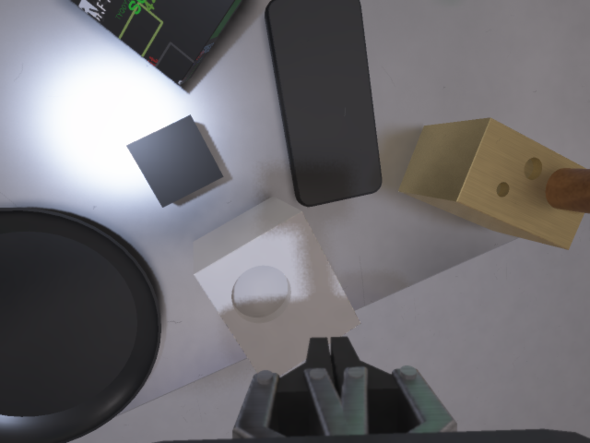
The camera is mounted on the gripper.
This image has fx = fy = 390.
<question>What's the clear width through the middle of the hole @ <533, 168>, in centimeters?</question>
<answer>~1.4 cm</answer>
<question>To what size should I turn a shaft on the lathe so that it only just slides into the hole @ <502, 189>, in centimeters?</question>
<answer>~1.0 cm</answer>
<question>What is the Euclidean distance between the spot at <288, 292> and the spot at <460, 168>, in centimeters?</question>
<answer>~13.5 cm</answer>
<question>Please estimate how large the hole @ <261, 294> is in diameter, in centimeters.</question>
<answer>~3.3 cm</answer>
